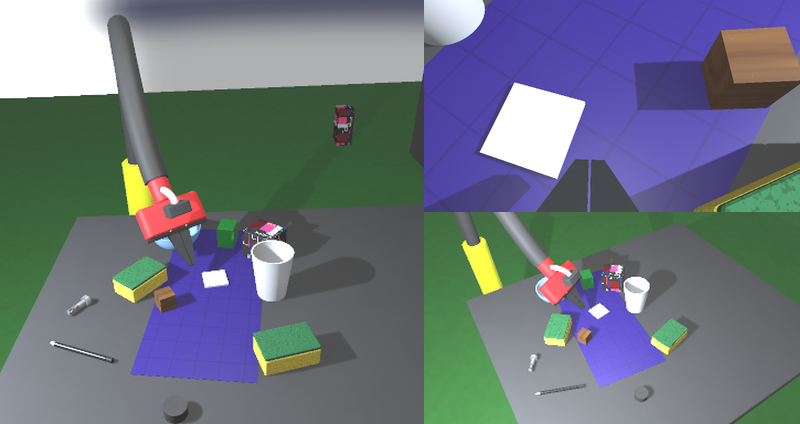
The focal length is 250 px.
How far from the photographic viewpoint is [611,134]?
14.4cm

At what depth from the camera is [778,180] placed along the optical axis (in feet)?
0.324

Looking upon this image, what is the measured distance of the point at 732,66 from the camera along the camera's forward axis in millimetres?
126

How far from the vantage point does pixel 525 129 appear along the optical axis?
141 mm

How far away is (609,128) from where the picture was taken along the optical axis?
5.74 inches

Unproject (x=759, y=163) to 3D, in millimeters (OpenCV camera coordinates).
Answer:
(76, 31, 138)

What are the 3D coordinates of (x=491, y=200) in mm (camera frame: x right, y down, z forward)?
(-66, 51, 128)

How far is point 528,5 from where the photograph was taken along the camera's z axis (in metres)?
0.186

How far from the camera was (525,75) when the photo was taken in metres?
0.161

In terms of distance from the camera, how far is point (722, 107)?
0.148 m

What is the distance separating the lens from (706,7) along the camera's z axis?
7.18 inches

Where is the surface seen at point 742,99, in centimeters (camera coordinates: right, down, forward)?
(6.7, -0.3, 13.9)
